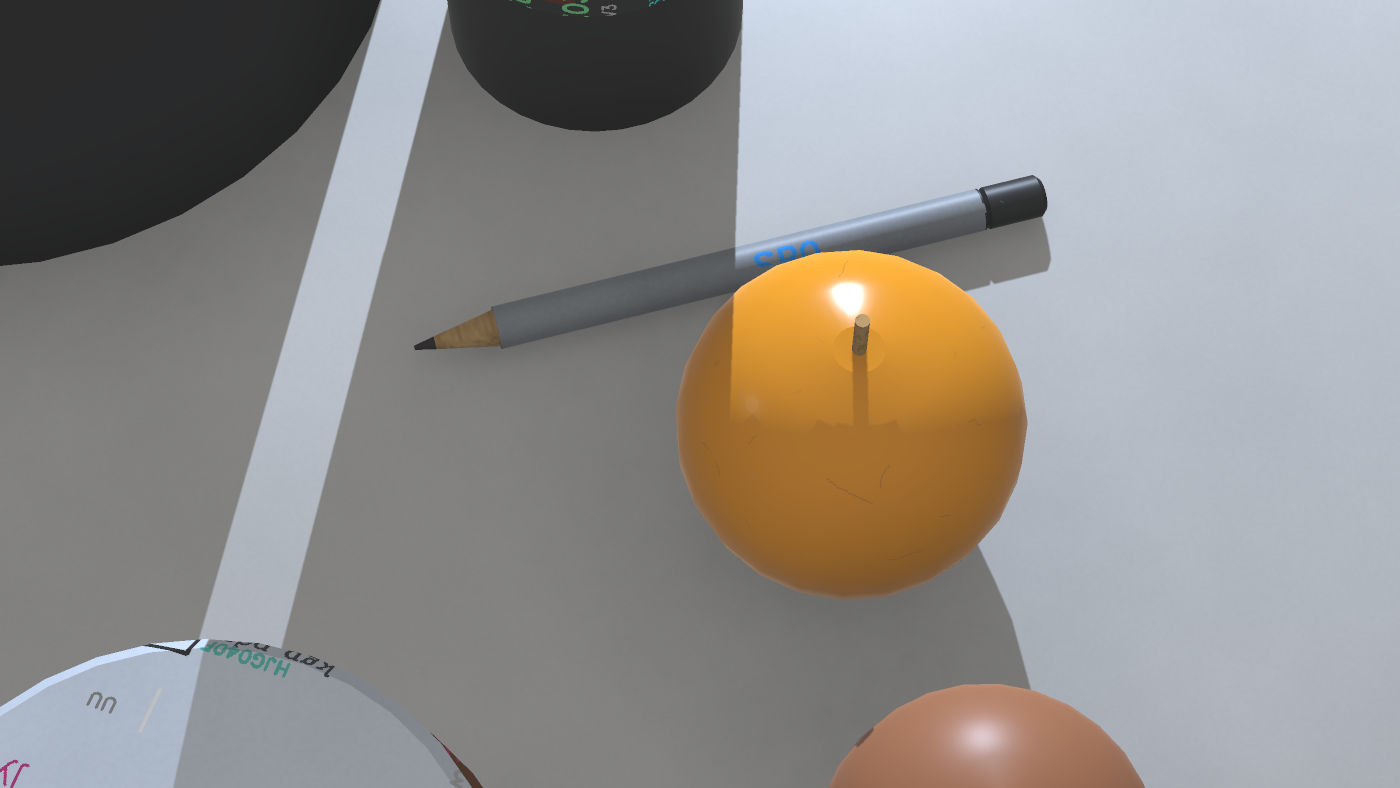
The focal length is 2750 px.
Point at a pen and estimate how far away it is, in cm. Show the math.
Position in the image: (743, 266)
Endpoints: (414, 347), (1045, 194)
Size in the image = √((1045 − 414)² + (347 − 194)²) = 649 px
True size ≈ 12.5 cm
Distance = focal length × true size / size in the image = 2750 × 12.5 / 649 = 53.0 cm
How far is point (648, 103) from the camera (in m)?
0.544
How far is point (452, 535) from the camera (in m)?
0.509
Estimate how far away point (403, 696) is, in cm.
49.5
